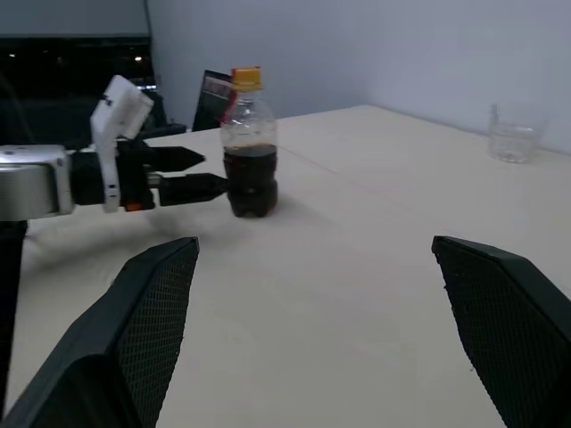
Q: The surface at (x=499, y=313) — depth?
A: 73 millimetres.
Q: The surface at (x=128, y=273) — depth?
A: 72 millimetres.
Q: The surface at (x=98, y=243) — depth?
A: 382 millimetres.
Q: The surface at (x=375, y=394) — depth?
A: 228 millimetres.
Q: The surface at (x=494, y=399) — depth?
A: 74 millimetres.
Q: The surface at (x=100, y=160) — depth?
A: 320 millimetres.
